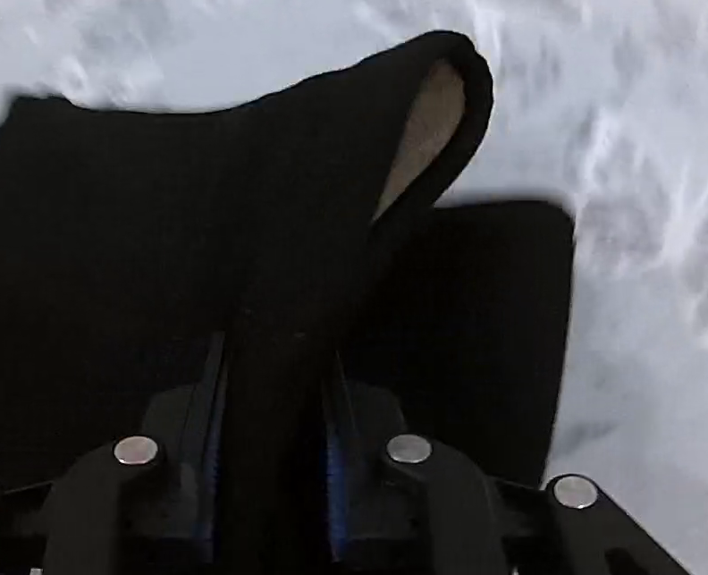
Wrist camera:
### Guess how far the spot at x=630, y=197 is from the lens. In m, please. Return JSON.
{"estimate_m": 0.222}

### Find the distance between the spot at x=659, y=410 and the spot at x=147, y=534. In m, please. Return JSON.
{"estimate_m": 0.182}

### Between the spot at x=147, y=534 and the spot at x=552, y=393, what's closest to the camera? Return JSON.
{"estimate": "spot at x=147, y=534"}

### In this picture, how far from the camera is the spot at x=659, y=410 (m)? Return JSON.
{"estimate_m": 0.181}

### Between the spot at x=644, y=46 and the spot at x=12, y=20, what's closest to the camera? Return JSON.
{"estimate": "spot at x=644, y=46"}

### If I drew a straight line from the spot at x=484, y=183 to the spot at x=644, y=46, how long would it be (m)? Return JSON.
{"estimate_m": 0.137}

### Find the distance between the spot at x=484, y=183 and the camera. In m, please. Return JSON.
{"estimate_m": 0.242}

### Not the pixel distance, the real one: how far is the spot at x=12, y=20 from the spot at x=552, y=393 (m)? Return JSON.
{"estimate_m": 0.613}

